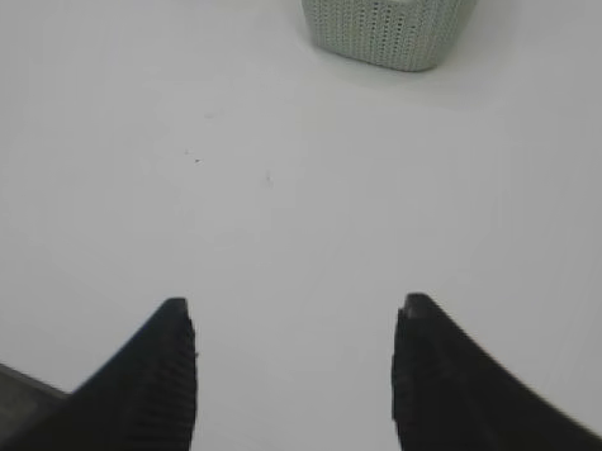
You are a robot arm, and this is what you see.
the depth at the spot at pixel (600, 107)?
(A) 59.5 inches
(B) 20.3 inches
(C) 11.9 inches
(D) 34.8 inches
B
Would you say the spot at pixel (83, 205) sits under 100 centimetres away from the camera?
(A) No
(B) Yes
B
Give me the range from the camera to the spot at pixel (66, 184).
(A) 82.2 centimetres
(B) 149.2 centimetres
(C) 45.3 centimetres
C
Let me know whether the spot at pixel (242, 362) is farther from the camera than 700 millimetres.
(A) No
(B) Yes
A
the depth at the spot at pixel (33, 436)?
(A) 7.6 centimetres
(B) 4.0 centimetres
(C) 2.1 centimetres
A
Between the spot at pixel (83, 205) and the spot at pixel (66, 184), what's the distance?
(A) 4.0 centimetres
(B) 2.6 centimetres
B
